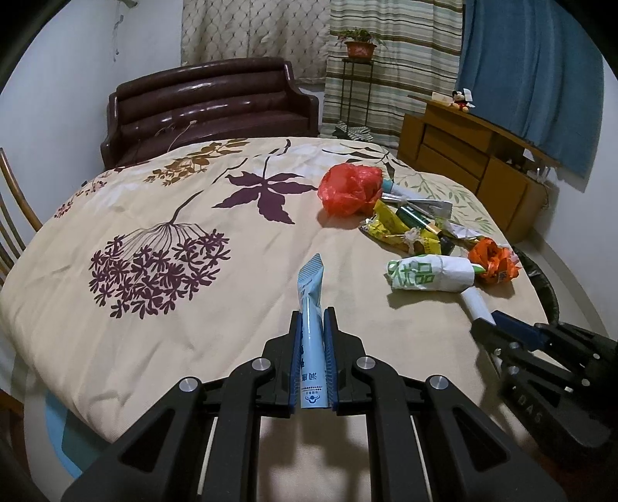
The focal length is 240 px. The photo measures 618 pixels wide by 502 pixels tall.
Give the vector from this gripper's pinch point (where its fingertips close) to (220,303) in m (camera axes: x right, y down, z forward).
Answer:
(-0.066, -0.003, 0.030)

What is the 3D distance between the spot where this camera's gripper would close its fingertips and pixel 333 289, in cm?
5.1

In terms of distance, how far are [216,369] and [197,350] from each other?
2.0cm

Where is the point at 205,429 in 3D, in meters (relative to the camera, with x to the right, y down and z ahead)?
(-0.034, 0.054, 0.055)

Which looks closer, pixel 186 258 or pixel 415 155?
pixel 186 258

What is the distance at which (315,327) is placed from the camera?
10.5 cm

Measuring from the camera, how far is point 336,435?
10.3 centimetres

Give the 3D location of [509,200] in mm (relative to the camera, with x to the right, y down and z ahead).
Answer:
(1175, -355, 1021)

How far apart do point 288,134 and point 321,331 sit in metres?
2.070

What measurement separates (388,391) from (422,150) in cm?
207.9

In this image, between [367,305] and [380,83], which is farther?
[380,83]

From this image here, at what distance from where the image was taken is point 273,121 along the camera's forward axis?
5.618 ft

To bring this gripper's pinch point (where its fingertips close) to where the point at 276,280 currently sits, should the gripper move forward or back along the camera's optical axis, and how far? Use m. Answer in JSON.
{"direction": "forward", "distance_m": 0.049}

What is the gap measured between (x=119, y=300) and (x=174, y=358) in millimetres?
82

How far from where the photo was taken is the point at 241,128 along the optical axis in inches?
62.49

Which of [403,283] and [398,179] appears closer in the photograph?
[403,283]

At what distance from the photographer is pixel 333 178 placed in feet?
0.768

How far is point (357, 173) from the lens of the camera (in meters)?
0.226

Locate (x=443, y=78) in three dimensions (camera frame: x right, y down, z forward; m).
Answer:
(1.289, -1.781, 1.547)

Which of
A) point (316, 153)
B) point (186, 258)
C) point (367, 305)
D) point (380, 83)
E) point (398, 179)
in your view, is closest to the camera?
point (367, 305)

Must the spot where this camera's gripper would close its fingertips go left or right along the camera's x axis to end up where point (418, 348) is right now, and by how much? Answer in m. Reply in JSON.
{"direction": "right", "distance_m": 0.073}

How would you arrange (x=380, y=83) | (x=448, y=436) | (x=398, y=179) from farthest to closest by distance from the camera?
(x=380, y=83) > (x=398, y=179) > (x=448, y=436)

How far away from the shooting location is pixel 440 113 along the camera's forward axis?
4.322ft

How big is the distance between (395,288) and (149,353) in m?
0.188

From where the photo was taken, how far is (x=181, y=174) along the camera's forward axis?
12.55 inches

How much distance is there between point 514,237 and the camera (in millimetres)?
1158

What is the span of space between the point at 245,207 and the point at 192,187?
10.5 centimetres
